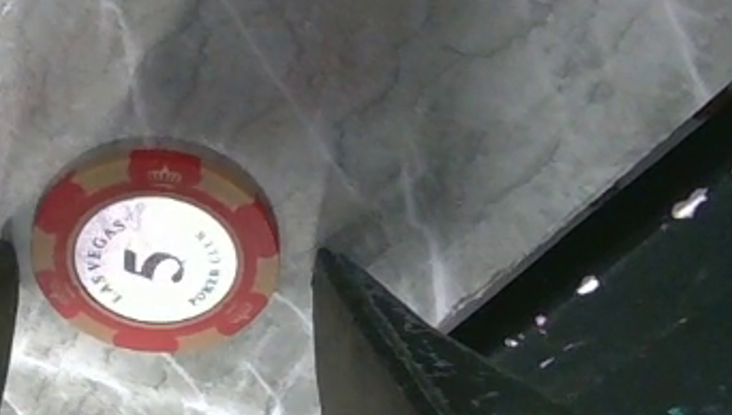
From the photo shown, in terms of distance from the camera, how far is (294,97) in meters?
0.134

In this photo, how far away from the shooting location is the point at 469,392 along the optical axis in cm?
9.2

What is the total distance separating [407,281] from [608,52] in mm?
48

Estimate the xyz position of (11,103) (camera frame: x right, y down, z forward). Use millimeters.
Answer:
(-52, -15, 129)

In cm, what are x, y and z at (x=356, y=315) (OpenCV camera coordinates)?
(-0.2, 1.3, 11.3)

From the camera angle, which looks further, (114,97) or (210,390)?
(210,390)

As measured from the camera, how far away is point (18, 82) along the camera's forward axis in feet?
0.416

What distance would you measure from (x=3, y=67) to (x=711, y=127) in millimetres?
105

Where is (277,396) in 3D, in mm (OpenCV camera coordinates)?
(-17, 34, 171)

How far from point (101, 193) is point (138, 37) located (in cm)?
2.6

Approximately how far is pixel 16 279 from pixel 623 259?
0.098 m

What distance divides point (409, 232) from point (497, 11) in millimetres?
39

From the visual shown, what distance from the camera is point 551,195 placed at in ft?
0.492

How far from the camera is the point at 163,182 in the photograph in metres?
0.137

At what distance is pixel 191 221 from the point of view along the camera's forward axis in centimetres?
14.2

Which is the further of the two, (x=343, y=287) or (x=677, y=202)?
(x=677, y=202)

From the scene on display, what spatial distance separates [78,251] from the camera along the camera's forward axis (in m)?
0.143

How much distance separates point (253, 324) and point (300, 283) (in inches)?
0.47

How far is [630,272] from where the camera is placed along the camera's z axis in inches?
6.32

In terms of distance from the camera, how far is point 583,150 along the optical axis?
0.146m
